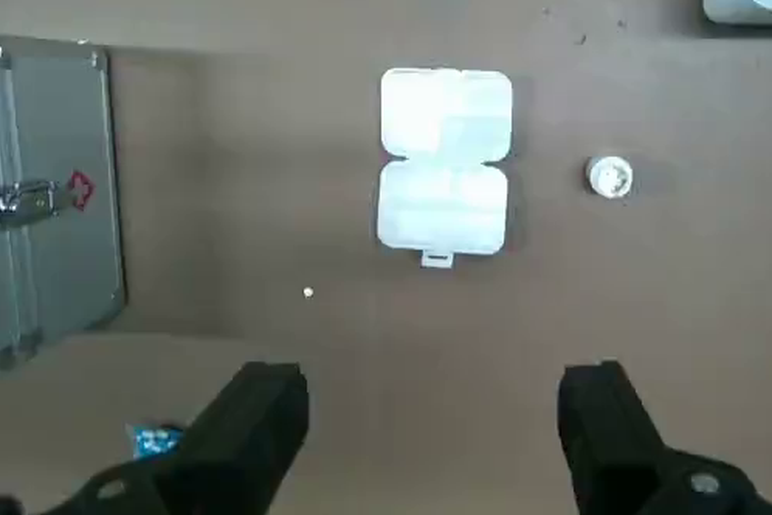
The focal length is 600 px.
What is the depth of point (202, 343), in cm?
57.7
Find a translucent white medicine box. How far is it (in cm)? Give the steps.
Pixel: (445, 118)
Endpoints: (441, 267), (447, 69)
Apparent size = √((447 - 441)² + (267 - 69)²) = 198 px
Actual size ≈ 16.5 cm
Depth = focal length · actual size / apparent size = 600 · 16.5 / 198 = 50.0 cm
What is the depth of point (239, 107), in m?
0.536
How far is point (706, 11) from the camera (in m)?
0.475
